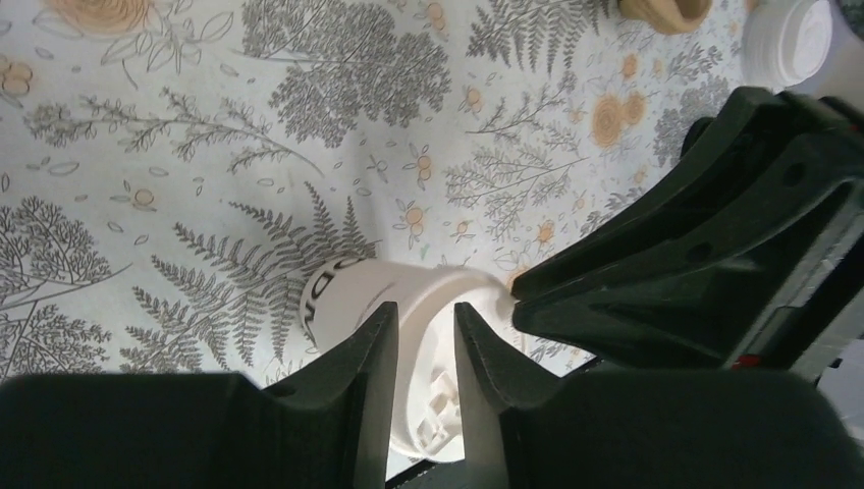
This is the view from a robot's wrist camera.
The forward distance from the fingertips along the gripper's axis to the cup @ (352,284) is 2.0 inches.
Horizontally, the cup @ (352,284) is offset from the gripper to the left.
